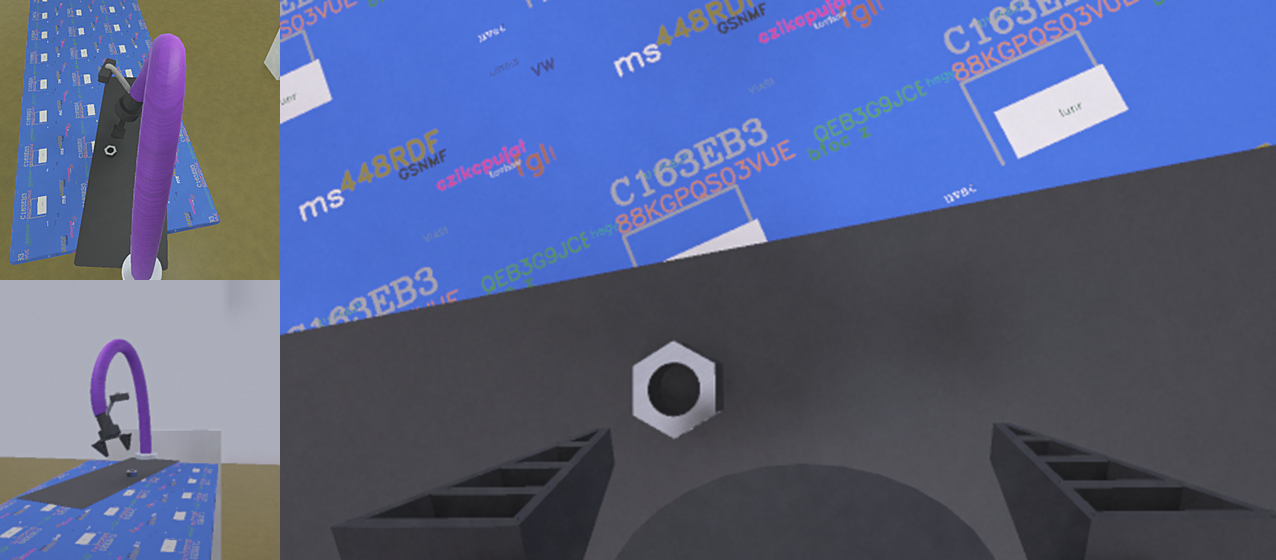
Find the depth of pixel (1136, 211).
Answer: Maybe 23.8 cm.
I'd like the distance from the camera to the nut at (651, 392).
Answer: Maybe 23.5 cm.
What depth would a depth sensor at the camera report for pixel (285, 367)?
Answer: The depth is 26.3 cm.
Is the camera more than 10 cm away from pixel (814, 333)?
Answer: yes
